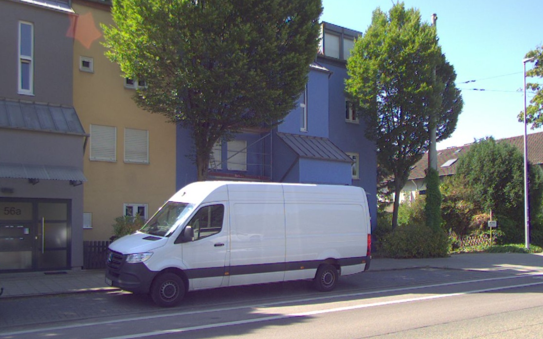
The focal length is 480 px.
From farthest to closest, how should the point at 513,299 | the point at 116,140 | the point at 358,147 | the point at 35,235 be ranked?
the point at 358,147
the point at 116,140
the point at 35,235
the point at 513,299

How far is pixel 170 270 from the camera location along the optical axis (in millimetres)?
9729

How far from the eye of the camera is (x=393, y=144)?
22.1 metres

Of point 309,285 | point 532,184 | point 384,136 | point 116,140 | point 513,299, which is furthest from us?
point 532,184

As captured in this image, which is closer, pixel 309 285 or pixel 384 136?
pixel 309 285

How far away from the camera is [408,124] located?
21896 millimetres

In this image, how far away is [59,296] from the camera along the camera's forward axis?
9.73 m

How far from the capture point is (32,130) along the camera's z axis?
530 inches

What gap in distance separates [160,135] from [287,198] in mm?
8590

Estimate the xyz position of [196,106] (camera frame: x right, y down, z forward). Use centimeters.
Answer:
(-234, -186, 1495)

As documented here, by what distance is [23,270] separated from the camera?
41.5 feet

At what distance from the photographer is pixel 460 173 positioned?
3158 cm

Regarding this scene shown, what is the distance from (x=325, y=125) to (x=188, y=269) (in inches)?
526

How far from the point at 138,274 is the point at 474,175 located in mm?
26365

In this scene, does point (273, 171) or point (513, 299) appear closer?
point (513, 299)

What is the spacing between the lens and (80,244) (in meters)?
13.9

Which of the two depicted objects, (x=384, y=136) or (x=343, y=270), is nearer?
(x=343, y=270)

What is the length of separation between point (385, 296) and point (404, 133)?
1299cm

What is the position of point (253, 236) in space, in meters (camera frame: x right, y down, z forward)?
(-0.44, 1.48, 10.83)

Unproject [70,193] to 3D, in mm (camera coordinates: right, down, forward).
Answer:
(-6005, 694, 13913)

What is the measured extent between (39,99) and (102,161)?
304 cm

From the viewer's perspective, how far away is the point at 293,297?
33.6 ft

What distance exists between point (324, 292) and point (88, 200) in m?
9.73
